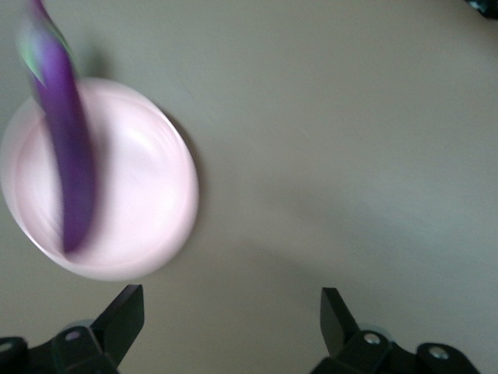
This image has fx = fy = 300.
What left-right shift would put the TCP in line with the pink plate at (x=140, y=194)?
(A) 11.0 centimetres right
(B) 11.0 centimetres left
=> B
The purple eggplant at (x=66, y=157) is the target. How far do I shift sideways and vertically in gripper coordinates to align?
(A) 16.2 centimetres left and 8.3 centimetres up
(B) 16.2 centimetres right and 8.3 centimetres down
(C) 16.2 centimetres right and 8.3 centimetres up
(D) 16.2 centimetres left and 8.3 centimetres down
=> A
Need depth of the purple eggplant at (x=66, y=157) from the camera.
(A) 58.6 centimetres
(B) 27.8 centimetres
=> B
